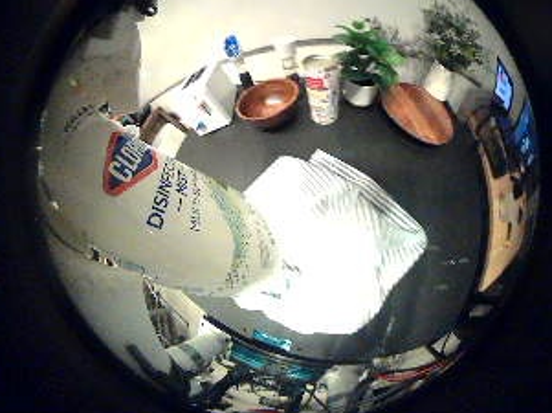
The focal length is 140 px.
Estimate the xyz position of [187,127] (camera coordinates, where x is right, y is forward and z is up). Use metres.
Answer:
(-0.901, 1.084, 0.716)

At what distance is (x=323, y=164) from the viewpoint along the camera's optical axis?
290mm

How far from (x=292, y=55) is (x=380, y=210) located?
459 mm

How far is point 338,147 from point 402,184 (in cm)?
18.6

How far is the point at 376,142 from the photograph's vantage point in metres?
0.27

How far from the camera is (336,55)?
0.496ft

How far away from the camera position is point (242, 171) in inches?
15.02

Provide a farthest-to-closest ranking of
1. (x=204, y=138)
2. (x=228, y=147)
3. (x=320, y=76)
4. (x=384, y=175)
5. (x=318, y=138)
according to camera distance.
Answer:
(x=204, y=138) → (x=228, y=147) → (x=318, y=138) → (x=384, y=175) → (x=320, y=76)

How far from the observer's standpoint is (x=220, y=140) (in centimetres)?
43.9

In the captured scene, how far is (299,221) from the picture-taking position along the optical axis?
275mm

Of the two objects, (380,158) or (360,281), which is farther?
(380,158)

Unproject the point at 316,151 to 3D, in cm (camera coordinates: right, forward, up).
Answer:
(10.4, 32.3, 13.8)

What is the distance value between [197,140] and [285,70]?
43.7 centimetres

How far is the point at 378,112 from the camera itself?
0.28 metres

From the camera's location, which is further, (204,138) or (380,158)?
(204,138)

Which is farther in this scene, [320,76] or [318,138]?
[318,138]

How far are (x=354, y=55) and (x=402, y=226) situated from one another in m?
0.40

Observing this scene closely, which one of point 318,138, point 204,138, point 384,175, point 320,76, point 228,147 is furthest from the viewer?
point 204,138

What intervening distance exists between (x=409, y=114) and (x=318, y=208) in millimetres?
408

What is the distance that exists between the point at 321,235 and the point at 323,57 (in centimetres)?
36.8

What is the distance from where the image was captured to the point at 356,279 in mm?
214

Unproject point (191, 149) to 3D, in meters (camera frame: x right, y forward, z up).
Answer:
(-0.355, 0.488, 0.213)

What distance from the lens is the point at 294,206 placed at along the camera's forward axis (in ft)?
0.95
